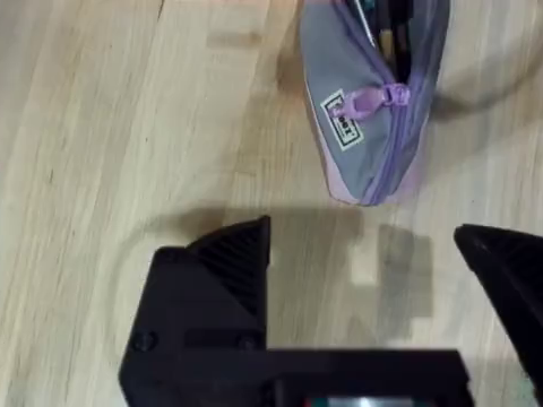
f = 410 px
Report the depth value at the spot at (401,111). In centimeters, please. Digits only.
27.2
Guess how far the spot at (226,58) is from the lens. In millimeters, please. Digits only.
358
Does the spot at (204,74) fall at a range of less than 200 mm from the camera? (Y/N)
N
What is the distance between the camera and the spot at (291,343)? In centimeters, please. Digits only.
33.3
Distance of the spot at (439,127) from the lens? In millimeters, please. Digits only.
354
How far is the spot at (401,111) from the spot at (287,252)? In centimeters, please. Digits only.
14.2
